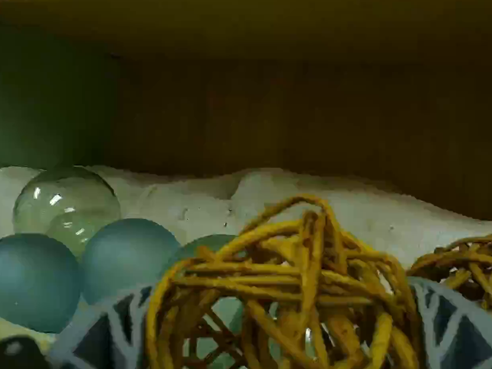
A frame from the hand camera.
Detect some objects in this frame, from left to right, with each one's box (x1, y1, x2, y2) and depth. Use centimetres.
1. clear glass ball: [13, 167, 121, 255]; 36.0 cm
2. blue frosted glass ball: [81, 218, 179, 304]; 31.4 cm

